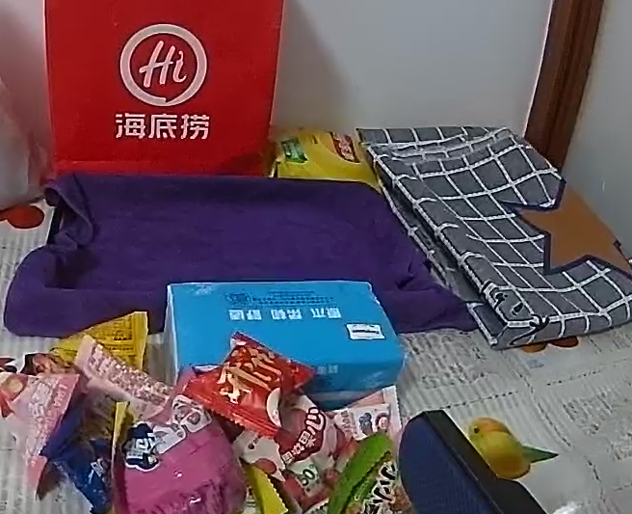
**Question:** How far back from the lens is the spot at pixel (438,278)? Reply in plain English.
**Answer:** The spot at pixel (438,278) is at a depth of 0.587 metres.

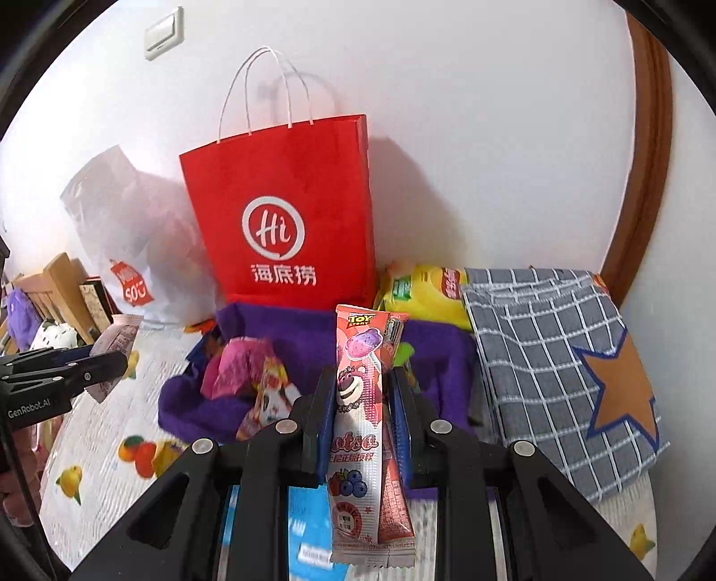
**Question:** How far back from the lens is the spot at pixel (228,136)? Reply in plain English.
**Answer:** The spot at pixel (228,136) is at a depth of 0.324 metres.

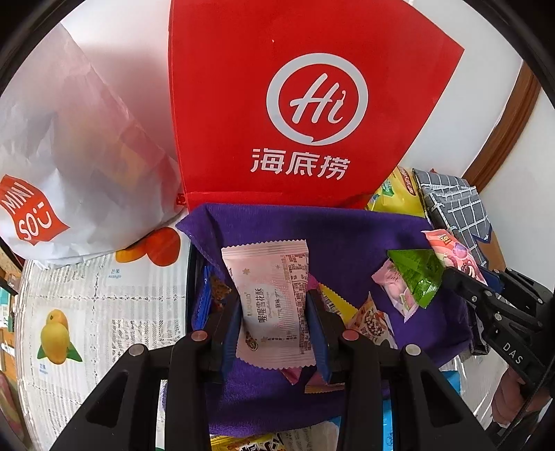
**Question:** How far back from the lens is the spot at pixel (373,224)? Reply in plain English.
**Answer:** The spot at pixel (373,224) is at a depth of 0.256 metres.

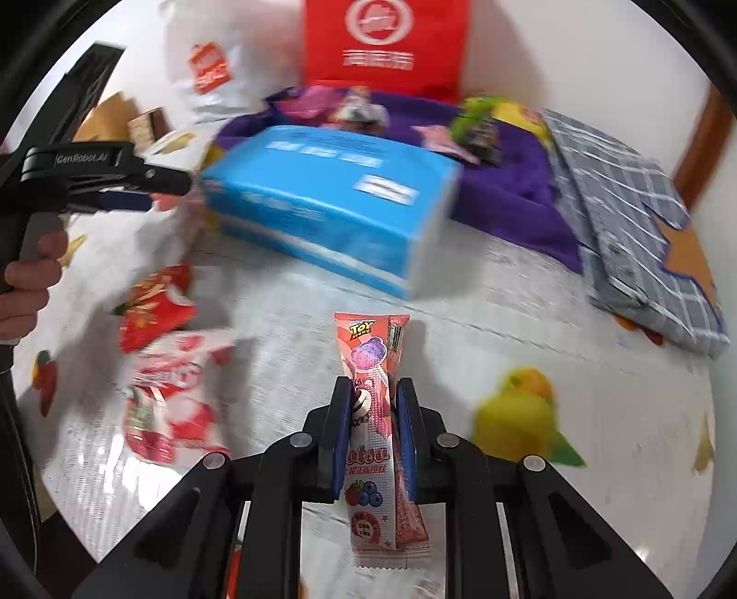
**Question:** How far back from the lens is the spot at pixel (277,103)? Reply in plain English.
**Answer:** The spot at pixel (277,103) is at a depth of 0.231 metres.

